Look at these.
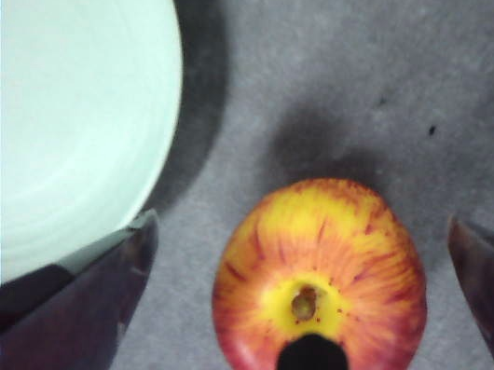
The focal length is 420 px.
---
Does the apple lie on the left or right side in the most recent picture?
right
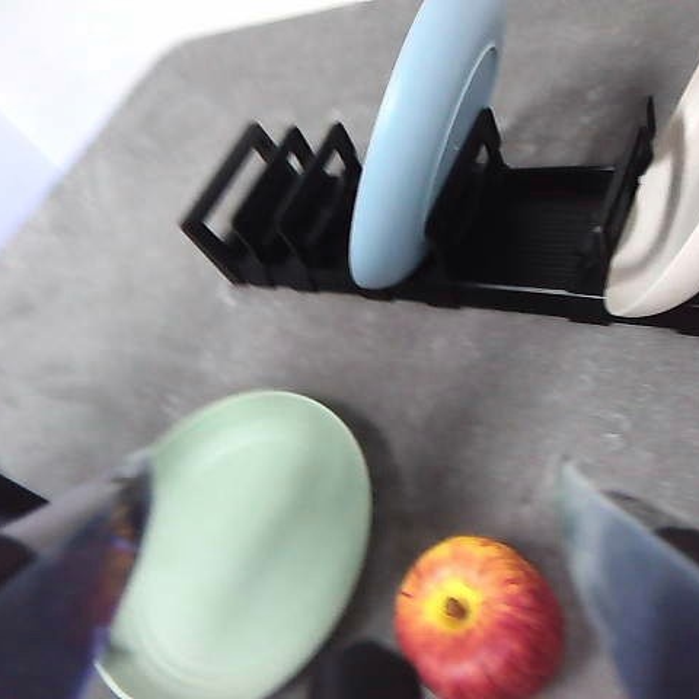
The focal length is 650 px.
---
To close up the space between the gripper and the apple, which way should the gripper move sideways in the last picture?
right
